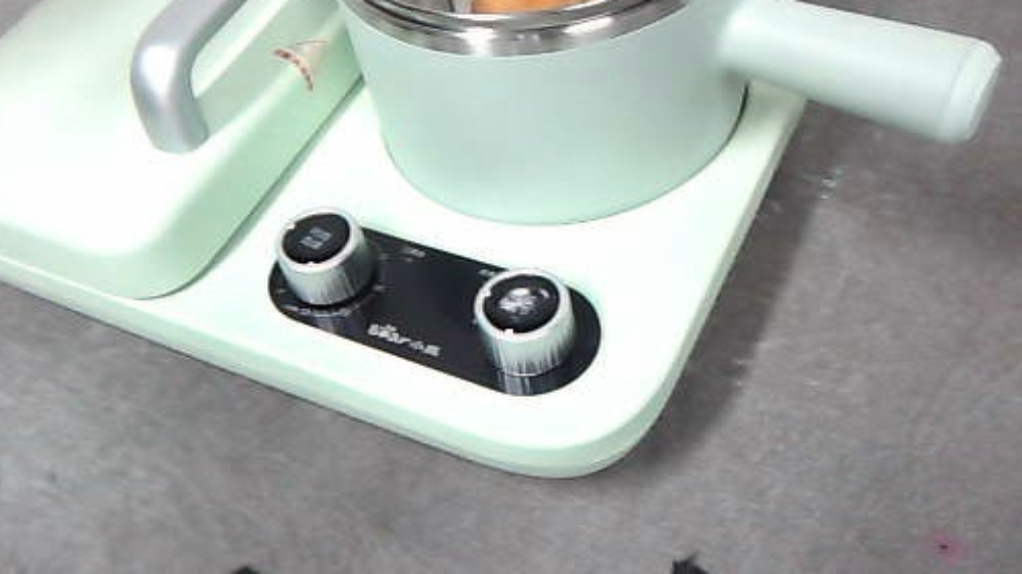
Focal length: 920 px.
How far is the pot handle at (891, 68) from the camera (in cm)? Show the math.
Physical size: about 8.2 cm
Endpoints: (732, 19), (988, 99)
Apparent size = sqrt((988 - 732)^2 + (99 - 19)^2) = 268 px
Distance from the camera = focal length * physical size / apparent size = 920 * 8.2 / 268 = 28.1 cm
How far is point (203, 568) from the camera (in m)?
0.357
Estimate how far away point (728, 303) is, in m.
0.387
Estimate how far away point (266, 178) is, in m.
0.383
